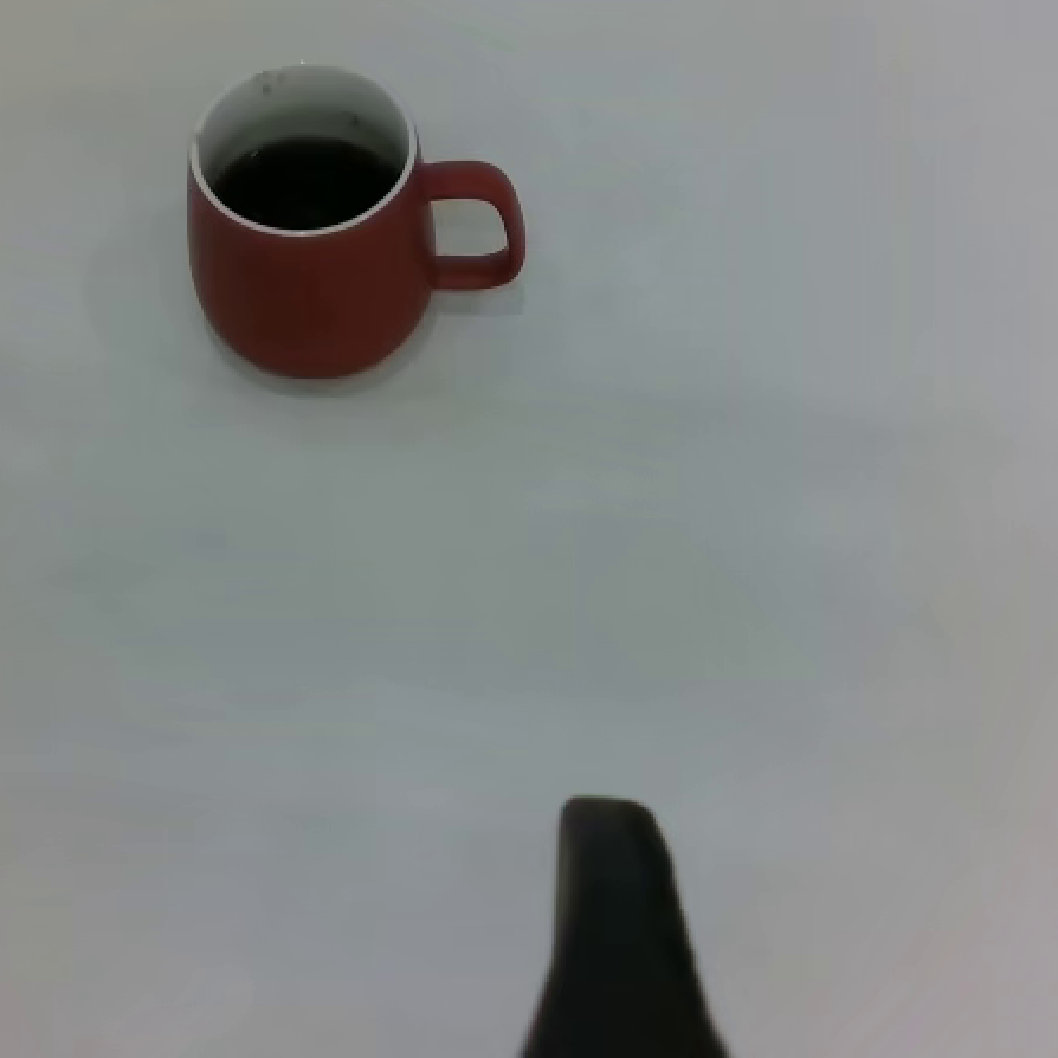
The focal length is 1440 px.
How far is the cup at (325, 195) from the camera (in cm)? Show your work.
True span ~ 11.2 cm
Opposite edges: (253, 78), (410, 334)
Span in the image = sqrt((410 - 253)**2 + (334 - 78)**2) = 300 px
Distance from the camera = focal length * true span / span in the image = 1440 * 11.2 / 300 = 53.8 cm
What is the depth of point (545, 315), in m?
0.585
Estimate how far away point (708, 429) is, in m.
0.560
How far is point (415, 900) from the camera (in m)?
0.472
